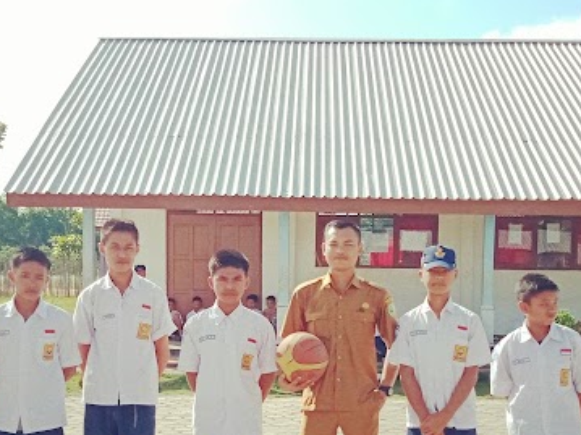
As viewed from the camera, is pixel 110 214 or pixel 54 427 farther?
pixel 110 214

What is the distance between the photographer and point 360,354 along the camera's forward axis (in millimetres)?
4665

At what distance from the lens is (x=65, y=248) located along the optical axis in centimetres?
3811

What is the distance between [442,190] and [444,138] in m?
2.37

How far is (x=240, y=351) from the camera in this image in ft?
15.3

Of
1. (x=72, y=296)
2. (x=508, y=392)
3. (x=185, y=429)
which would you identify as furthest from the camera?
(x=72, y=296)

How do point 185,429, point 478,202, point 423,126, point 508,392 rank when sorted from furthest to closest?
1. point 423,126
2. point 478,202
3. point 185,429
4. point 508,392

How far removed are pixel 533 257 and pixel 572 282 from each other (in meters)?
0.78

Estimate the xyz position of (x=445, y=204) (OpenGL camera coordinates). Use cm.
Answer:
(241, 19, -1343)

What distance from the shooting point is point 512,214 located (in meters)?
13.7

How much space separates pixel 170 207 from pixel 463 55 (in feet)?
30.2

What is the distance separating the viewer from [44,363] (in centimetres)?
462

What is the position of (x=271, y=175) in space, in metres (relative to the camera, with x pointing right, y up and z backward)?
(-0.31, 0.67, -14.08)

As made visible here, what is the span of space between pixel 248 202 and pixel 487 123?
5.46 m

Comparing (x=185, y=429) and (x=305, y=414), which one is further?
(x=185, y=429)

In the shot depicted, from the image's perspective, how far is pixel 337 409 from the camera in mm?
4583

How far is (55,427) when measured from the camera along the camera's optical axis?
457cm

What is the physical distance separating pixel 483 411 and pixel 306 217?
603 cm

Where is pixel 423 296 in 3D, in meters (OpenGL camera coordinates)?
(2.24, -1.34, -14.51)

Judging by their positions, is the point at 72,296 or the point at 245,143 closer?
the point at 245,143

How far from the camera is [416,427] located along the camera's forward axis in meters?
4.58

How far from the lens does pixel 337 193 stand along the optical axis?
13.6 meters

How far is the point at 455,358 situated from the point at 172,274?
419 inches
